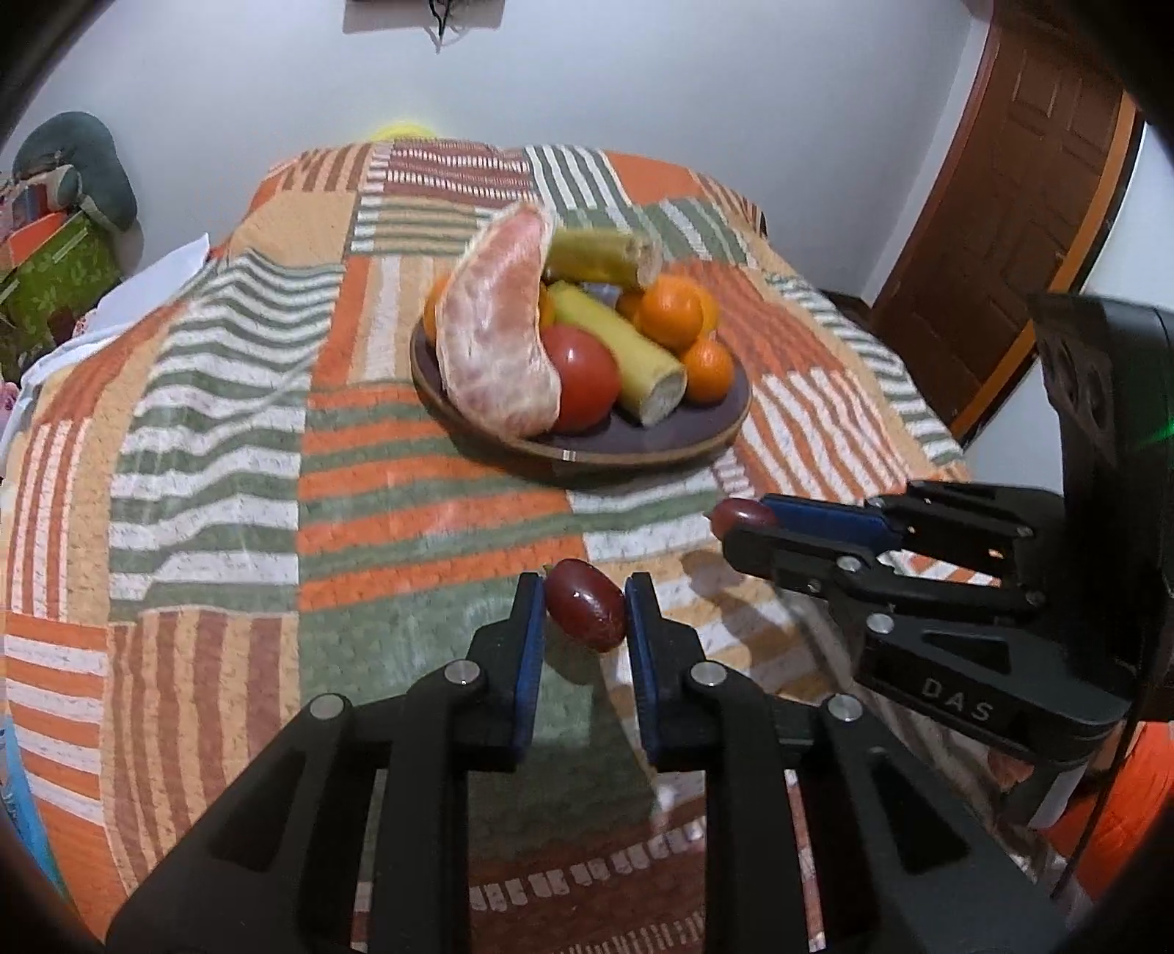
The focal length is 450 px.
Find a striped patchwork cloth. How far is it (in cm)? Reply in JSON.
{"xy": [242, 521], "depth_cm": 14.5}
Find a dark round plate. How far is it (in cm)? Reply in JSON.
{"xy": [690, 432], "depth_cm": 22.2}
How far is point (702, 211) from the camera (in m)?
0.444
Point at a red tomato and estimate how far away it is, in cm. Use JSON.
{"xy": [585, 365], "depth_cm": 18.8}
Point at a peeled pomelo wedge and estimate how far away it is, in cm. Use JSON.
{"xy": [499, 376], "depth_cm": 17.1}
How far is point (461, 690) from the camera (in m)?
0.073
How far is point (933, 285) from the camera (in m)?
1.436
